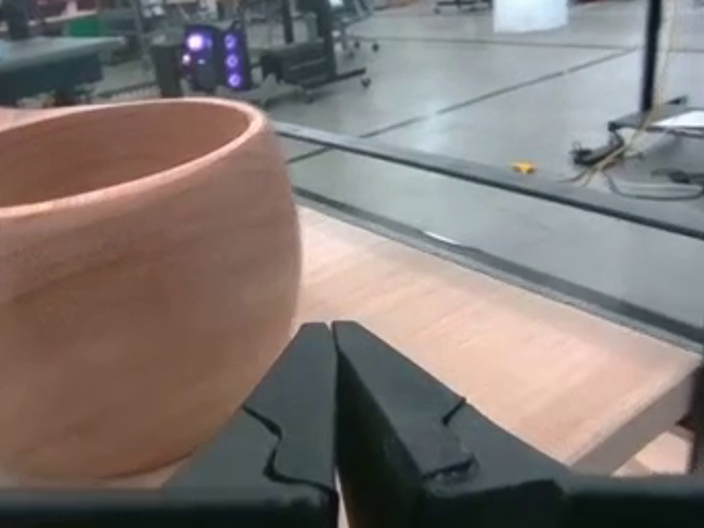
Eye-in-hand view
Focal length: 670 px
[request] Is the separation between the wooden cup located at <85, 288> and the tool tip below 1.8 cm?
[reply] Nope.
